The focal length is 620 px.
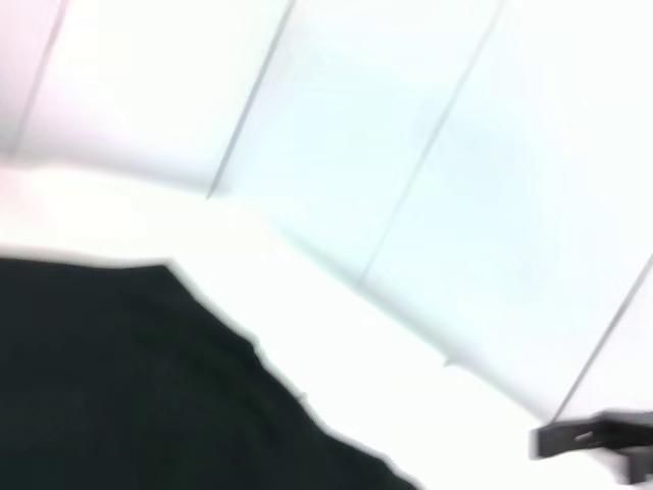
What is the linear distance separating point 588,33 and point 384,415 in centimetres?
61.9

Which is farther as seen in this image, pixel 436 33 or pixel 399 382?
pixel 436 33

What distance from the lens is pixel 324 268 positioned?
3.688ft

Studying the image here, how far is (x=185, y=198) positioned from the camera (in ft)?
3.97

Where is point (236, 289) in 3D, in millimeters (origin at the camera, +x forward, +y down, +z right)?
(887, 58, -119)

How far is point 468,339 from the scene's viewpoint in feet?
3.21

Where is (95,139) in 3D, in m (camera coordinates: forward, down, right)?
(1.035, -0.181, -0.370)

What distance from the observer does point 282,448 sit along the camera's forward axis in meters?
0.56

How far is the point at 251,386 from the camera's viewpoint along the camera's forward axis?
2.102ft

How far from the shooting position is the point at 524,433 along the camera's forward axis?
34.63 inches

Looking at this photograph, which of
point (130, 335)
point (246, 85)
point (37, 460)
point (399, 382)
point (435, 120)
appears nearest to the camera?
point (37, 460)

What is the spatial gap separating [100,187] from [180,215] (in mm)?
138

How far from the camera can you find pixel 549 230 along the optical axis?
0.92 metres

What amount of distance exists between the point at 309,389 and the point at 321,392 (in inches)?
0.62

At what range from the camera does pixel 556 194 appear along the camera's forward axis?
3.015 feet

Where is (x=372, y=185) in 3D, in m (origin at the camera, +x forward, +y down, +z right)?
(1.078, -0.110, 0.093)

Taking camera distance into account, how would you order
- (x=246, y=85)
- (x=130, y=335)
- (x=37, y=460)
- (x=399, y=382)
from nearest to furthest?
1. (x=37, y=460)
2. (x=130, y=335)
3. (x=399, y=382)
4. (x=246, y=85)

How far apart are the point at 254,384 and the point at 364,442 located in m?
0.13

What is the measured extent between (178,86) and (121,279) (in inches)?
18.90

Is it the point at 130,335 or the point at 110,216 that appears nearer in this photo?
the point at 130,335

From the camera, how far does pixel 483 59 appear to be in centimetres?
98.3

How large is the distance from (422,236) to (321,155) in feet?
0.81
